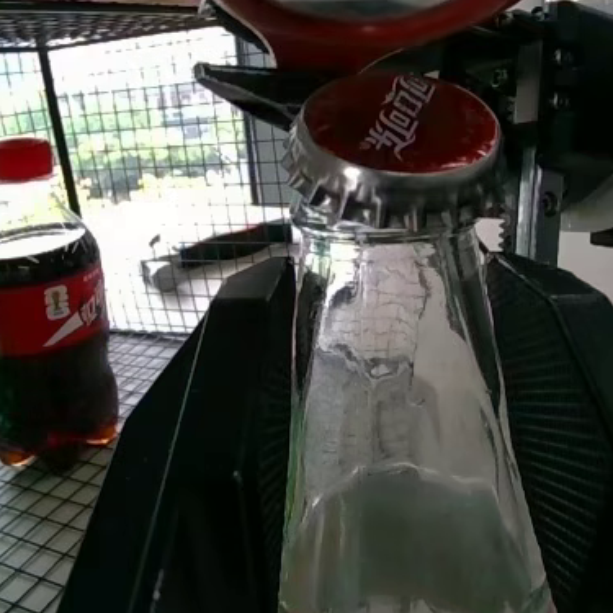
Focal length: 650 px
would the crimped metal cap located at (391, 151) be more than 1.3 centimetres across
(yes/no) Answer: yes
